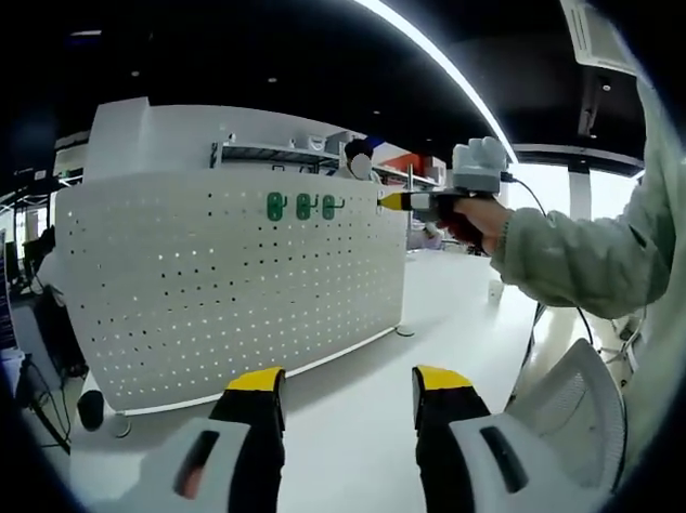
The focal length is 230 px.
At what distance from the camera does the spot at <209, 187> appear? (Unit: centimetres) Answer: 26.8cm
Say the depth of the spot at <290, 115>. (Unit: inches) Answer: 110.4in
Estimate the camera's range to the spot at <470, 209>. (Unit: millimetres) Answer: 243mm
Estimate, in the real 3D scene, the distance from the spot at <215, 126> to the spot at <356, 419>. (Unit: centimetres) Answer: 307.0cm
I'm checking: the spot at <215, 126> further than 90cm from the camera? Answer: yes
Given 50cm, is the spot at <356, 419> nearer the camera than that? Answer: yes
